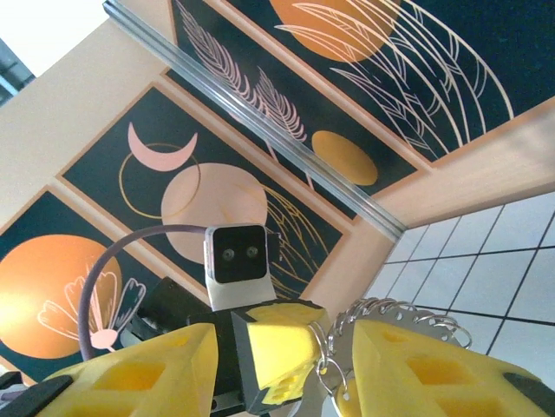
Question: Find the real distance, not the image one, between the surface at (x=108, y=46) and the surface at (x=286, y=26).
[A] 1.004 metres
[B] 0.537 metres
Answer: B

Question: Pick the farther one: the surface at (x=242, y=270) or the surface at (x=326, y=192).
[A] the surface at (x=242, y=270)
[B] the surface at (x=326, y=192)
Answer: B

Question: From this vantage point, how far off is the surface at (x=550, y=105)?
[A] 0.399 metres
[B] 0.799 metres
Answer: A

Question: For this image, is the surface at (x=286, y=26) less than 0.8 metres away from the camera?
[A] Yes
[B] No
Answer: A

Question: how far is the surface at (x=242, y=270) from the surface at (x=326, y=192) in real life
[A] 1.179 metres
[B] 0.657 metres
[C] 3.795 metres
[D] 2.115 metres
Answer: B

